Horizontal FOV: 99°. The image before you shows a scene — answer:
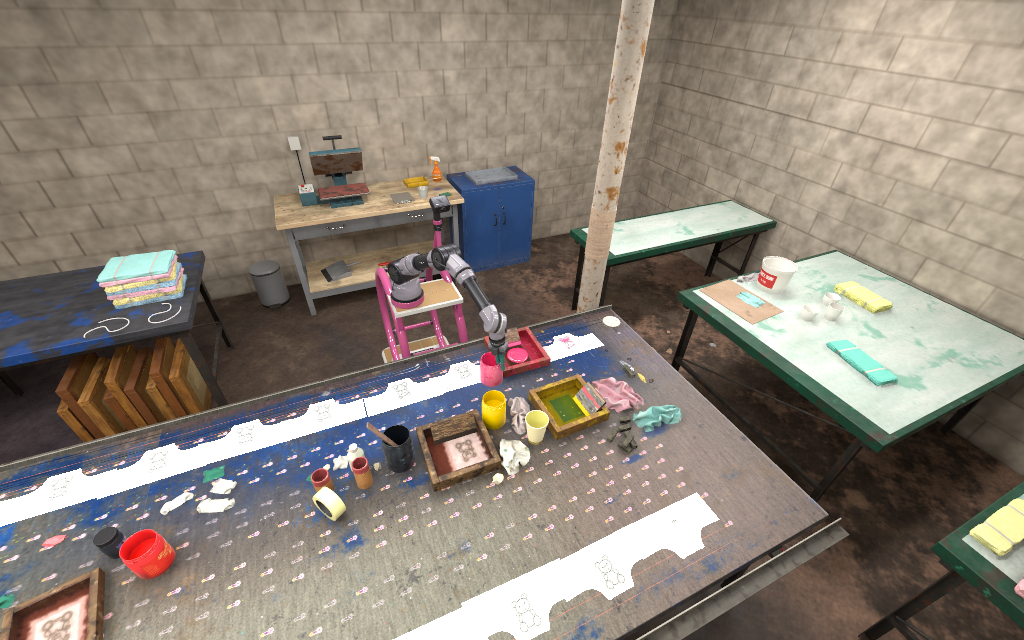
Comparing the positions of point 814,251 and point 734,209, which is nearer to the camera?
point 814,251

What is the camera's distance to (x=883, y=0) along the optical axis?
9.381ft

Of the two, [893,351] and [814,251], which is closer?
[893,351]

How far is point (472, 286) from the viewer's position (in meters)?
1.842

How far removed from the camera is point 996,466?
2.835m

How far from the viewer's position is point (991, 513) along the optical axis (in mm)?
1691

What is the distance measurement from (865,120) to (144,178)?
209.37 inches

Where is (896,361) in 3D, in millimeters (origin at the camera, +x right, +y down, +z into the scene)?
(2122, 229, 2413)

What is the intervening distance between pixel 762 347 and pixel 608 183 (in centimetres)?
127.5

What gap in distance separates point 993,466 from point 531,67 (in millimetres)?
4578

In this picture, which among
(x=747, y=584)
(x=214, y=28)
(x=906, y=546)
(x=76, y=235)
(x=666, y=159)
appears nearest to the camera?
(x=747, y=584)

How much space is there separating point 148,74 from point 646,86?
14.251ft

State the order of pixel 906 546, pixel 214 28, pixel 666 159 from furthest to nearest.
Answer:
pixel 666 159 → pixel 214 28 → pixel 906 546

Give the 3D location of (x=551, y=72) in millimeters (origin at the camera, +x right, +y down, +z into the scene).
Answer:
(376, -2353, 4157)

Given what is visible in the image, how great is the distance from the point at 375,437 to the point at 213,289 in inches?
123.10

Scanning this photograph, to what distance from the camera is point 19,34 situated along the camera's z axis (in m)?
2.673

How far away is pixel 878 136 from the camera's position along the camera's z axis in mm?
3055

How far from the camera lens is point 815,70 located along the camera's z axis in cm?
332.0

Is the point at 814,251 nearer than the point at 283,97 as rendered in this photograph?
No

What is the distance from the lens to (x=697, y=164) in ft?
14.847

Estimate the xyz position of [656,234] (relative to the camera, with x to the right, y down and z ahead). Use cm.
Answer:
(118.4, -70.1, 358.4)

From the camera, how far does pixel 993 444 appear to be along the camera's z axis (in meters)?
2.874

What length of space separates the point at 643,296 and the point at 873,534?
8.022 ft
